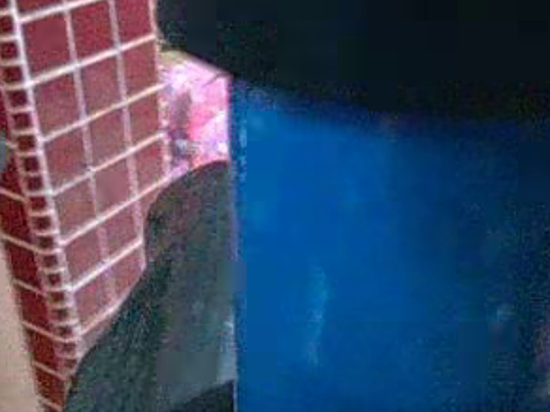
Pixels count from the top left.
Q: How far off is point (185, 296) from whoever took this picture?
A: Depth: 6.8cm.
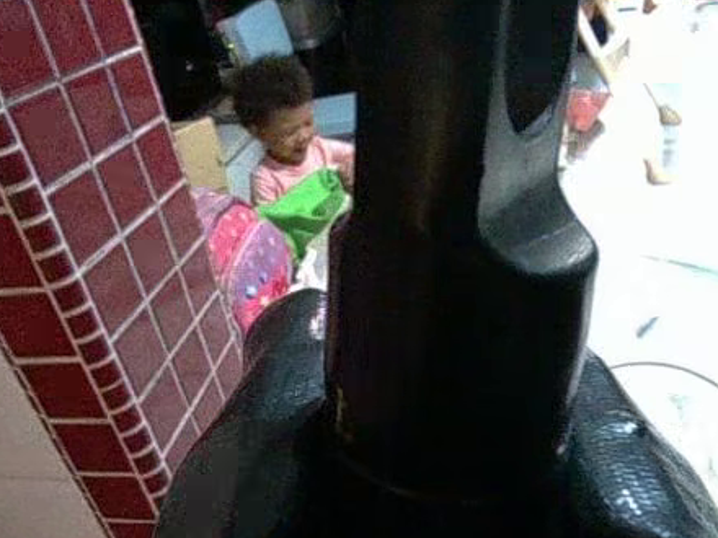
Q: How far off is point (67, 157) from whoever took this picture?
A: Depth: 40.7cm.
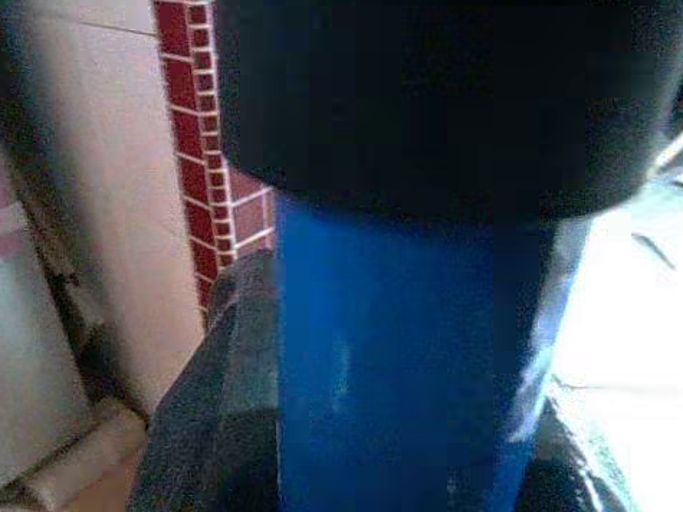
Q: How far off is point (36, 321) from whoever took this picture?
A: Depth: 82.3cm.
